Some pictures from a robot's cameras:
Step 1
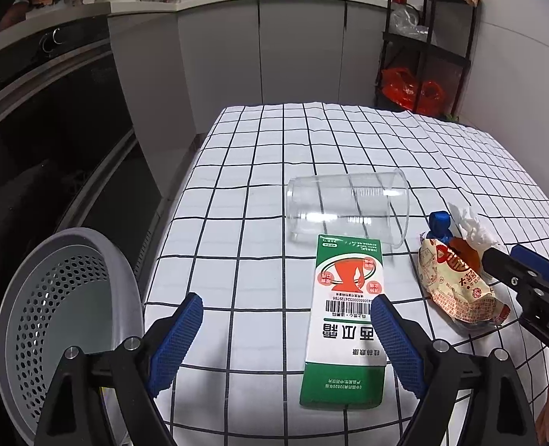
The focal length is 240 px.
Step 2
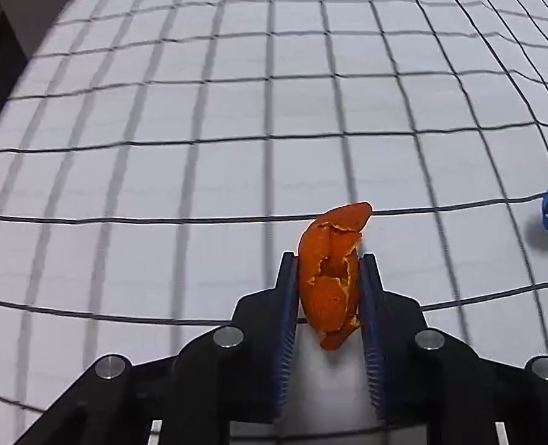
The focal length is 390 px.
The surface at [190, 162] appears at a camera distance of 7 inches.
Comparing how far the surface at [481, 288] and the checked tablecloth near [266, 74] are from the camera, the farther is the checked tablecloth near [266, 74].
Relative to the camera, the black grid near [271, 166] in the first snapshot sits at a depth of 11 inches.
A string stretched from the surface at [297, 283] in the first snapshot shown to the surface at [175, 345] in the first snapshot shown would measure 5 inches.
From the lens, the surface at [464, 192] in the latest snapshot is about 7 inches away.
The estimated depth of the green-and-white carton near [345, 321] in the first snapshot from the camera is 5 inches.
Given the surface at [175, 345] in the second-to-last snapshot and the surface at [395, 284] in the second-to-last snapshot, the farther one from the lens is the surface at [395, 284] in the second-to-last snapshot.
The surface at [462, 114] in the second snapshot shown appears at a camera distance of 8 inches.
